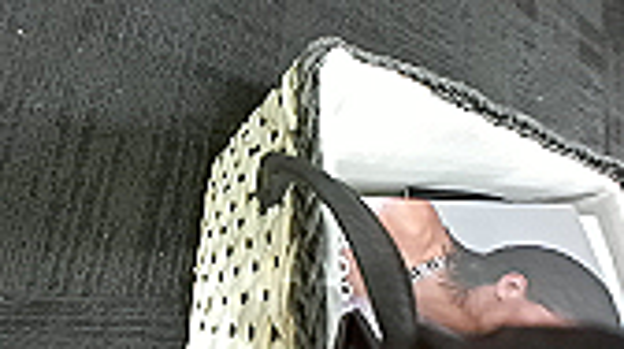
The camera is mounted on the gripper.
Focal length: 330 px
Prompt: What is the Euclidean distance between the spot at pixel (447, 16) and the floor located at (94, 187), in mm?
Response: 519mm

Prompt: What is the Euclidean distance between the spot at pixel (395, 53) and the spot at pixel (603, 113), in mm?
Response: 632mm

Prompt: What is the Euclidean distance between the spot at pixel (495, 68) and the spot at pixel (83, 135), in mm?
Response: 594mm

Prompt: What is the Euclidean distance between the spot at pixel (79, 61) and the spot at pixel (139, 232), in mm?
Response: 148mm

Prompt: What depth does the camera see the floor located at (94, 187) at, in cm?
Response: 26.7cm

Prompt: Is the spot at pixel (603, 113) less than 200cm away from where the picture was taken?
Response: yes

